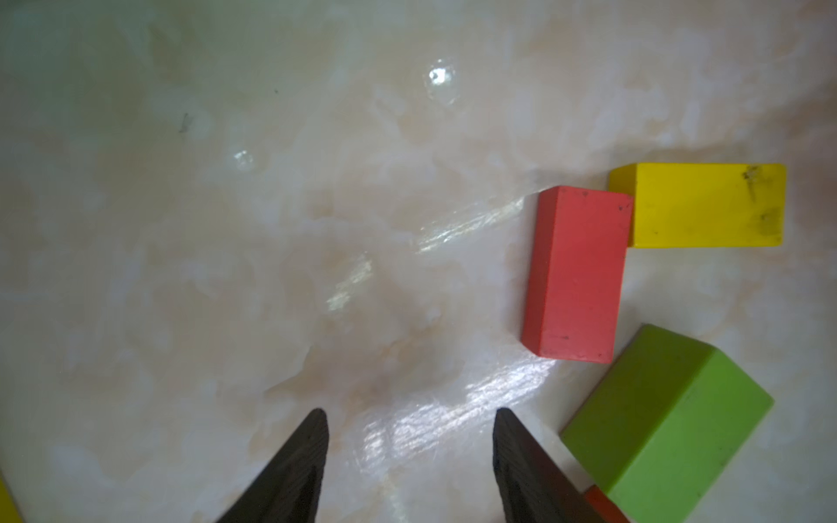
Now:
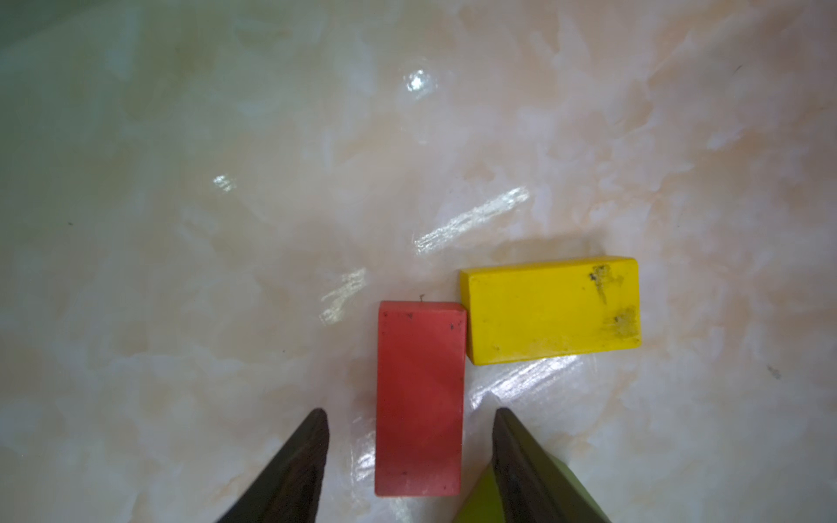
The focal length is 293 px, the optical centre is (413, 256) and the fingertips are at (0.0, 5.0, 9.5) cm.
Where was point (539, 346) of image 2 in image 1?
[692, 235]
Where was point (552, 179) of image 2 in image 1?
[702, 96]
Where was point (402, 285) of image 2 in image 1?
[561, 180]
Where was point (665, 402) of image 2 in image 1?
[785, 312]
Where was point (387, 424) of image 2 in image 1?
[556, 291]
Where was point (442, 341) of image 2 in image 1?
[610, 220]
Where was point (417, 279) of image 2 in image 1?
[575, 176]
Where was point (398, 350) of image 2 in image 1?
[571, 225]
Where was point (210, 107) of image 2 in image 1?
out of view
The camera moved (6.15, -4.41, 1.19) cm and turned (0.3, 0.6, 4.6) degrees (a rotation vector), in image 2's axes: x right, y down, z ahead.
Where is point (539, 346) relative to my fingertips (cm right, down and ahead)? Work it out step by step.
Same point in image 1: (692, 235)
Lens distortion: small
Corrected for the turn = (692, 235) rotated by (-0.3, -0.6, -4.6) degrees = (684, 215)
Disparity in x = 684 - 539 = 145 px
Pixels from centre = 684 - 413 = 271 px
Depth = (focal length * move right - pixels from centre * move ahead) / disparity = (293 * 6.15 - 271 * 1.19) / 145 = (1801.95 - 322.49) / 145 = 1479.46 / 145 = 10.2 cm
Right of the camera ~ 4.4 cm
Down from the camera ~ 2.9 cm
From the fingertips = (right, down, depth) - fingertips = (4.4, 2.9, 10.2) - (0.0, 5.0, 9.5) = (4.4, -2.1, 0.7) cm
Between the fingers? no
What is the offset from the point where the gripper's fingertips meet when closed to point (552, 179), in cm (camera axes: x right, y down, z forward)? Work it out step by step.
Same point in image 1: (702, 96)
Lens distortion: small
Corrected for the turn = (702, 96) rotated by (-0.3, -0.6, -4.6) degrees = (682, 77)
Disparity in x = 682 - 552 = 130 px
Pixels from centre = 682 - 413 = 269 px
Depth = (focal length * move right - pixels from centre * move ahead) / disparity = (293 * 6.15 - 269 * 1.19) / 130 = (1801.95 - 320.11) / 130 = 1481.84 / 130 = 11.4 cm
Right of the camera ~ 5.4 cm
Down from the camera ~ -2.8 cm
From the fingertips = (right, down, depth) - fingertips = (5.4, -2.8, 11.4) - (0.0, 5.0, 9.5) = (5.4, -7.8, 1.9) cm
Between the fingers? no
